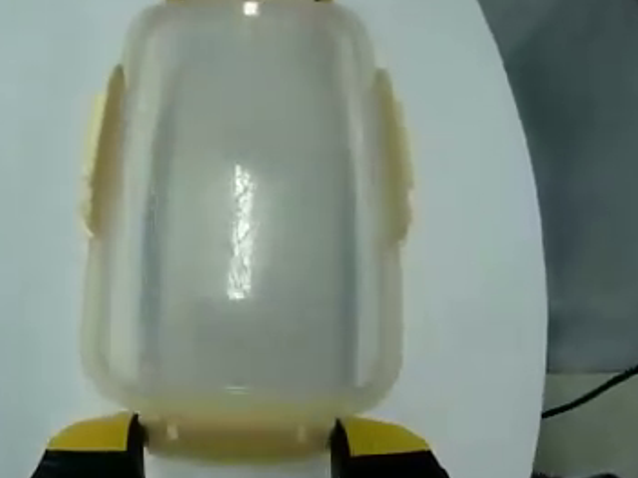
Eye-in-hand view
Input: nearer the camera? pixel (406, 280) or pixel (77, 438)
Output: Pixel (77, 438).
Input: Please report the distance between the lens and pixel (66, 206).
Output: 19 cm.
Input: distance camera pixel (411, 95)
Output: 24 cm.
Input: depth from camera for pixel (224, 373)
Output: 16 cm.
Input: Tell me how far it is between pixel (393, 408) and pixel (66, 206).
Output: 22 cm.
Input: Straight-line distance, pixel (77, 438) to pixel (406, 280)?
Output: 18 cm.
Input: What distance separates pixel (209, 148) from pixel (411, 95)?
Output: 14 cm.
